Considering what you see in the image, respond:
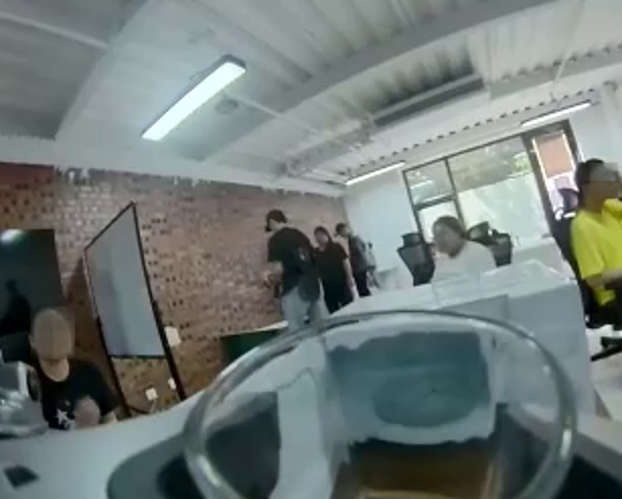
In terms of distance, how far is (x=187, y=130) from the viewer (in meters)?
3.466

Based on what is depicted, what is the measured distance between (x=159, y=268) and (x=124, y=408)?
1358 mm

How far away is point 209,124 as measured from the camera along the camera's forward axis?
3472 millimetres

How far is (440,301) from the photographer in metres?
0.466

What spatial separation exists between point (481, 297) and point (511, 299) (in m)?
0.058

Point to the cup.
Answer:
[379, 497]

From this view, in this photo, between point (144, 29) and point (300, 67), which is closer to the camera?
point (144, 29)

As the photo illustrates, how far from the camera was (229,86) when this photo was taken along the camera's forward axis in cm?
286.0

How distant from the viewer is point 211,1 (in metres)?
1.811

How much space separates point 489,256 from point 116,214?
3279 millimetres

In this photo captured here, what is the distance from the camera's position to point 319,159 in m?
4.603

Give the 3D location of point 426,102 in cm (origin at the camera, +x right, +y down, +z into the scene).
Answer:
(132.7, -179.8, 327.0)

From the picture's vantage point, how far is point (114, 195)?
2924 millimetres

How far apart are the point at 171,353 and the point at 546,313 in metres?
1.895

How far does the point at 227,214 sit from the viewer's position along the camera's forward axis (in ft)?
13.264

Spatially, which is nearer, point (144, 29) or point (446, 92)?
point (144, 29)

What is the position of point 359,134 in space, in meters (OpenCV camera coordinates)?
(0.644, -1.631, 4.140)
